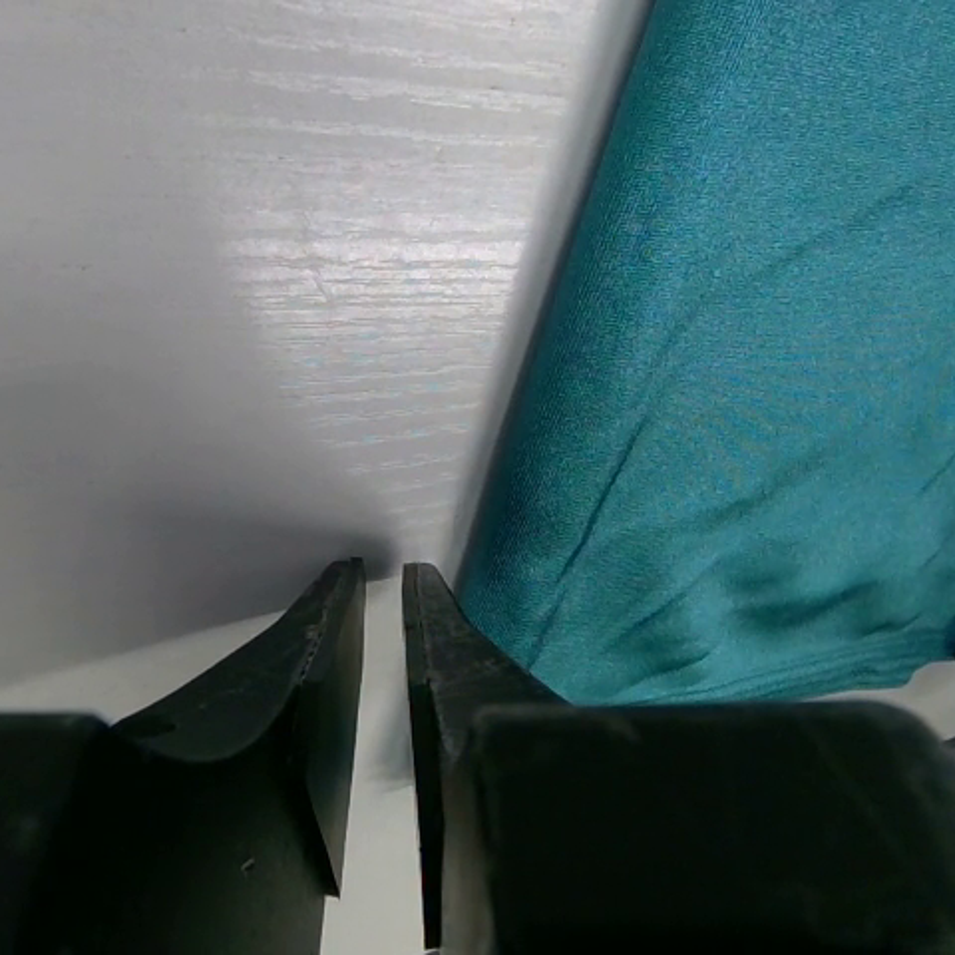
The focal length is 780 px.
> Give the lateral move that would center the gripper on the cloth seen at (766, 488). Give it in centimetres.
Close to 9.4 centimetres right.
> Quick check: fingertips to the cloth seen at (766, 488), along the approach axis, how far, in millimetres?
39 millimetres along the approach axis.
